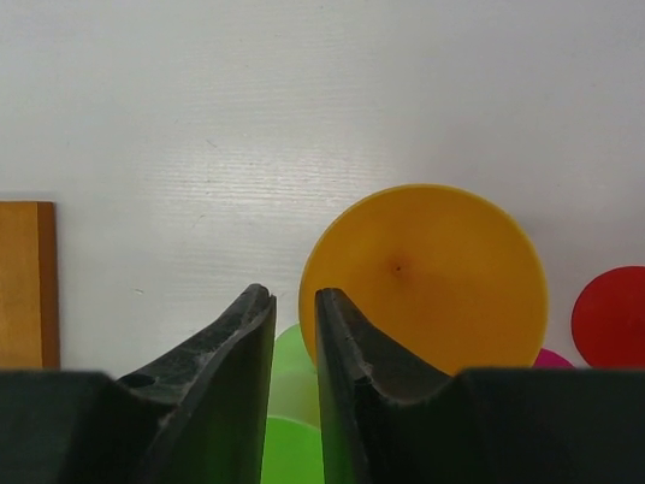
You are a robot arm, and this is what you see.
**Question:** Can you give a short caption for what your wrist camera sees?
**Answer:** Gripper above colourful round items

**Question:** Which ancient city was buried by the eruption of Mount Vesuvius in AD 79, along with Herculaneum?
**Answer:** Pompeii was buried by that eruption.

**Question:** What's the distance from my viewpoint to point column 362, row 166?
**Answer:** I'd estimate 12.9in.

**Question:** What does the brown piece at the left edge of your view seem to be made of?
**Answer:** It seems to be made of wood.

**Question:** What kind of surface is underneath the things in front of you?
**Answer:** A pale, whitish tabletop

